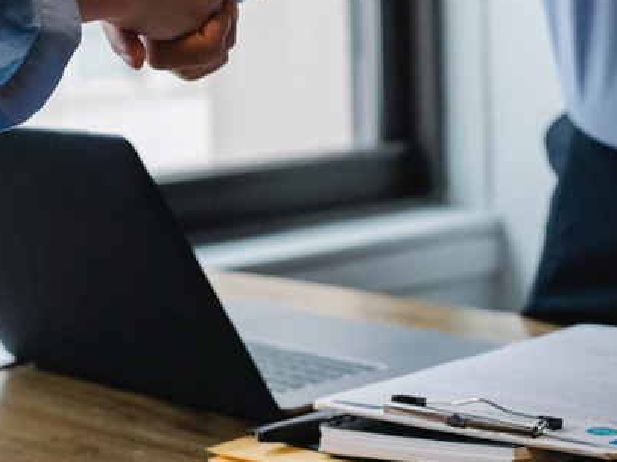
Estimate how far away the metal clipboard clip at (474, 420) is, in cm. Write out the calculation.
Opposite edges: (386, 403), (563, 425)
Real size: about 10.6 cm
Size in pixels = sqrt((563 - 386)^2 + (425 - 403)^2) = 178 px
Focal length: about 1550 px
Distance from the camera = focal length * real size / size in pixels = 1550 * 10.6 / 178 = 92.3 cm
